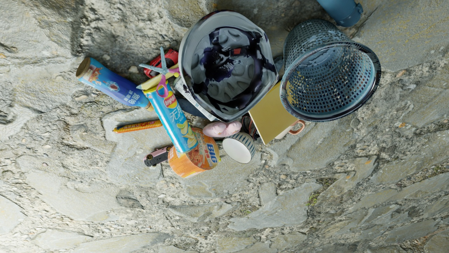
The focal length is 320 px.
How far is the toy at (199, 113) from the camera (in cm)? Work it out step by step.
Edge pixels: (177, 97), (283, 74)
Real span parallel to the image plane ≈ 31.2 cm
Apparent span = √((283 − 177)² + (97 − 74)²) = 108 px
Depth = focal length × real span / apparent span = 320 × 31.2 / 108 = 92.4 cm
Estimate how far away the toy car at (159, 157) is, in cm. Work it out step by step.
Edge pixels: (143, 161), (172, 146)
Real span parallel to the image plane ≈ 11.3 cm
Apparent span = √((172 − 143)² + (161 − 146)²) = 33 px
Depth = focal length × real span / apparent span = 320 × 11.3 / 33 = 109.6 cm
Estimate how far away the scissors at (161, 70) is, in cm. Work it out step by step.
Edge pixels: (162, 46), (139, 88)
Real span parallel to the image plane ≈ 12.1 cm
Apparent span = √((162 − 139)² + (88 − 46)²) = 48 px
Depth = focal length × real span / apparent span = 320 × 12.1 / 48 = 80.7 cm
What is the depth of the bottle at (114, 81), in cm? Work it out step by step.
Edge pixels: (79, 65), (152, 110)
Real span parallel to the image plane ≈ 22.7 cm
Apparent span = √((152 − 79)² + (110 − 65)²) = 86 px
Depth = focal length × real span / apparent span = 320 × 22.7 / 86 = 84.5 cm
